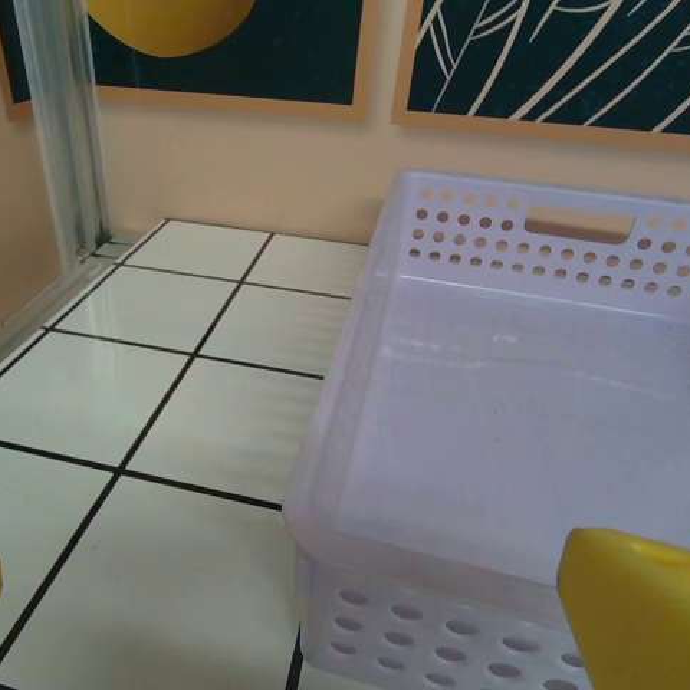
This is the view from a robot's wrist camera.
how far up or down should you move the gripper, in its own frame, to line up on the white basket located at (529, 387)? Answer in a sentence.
Move the gripper 9.3 centimeters down.
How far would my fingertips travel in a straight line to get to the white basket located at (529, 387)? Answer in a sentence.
I'd put it at 27.5 centimeters.
